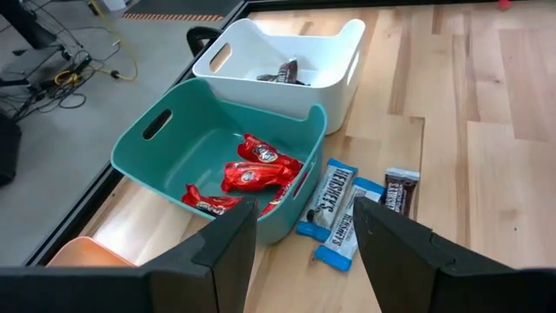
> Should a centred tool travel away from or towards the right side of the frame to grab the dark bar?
towards
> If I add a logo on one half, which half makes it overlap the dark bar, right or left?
right
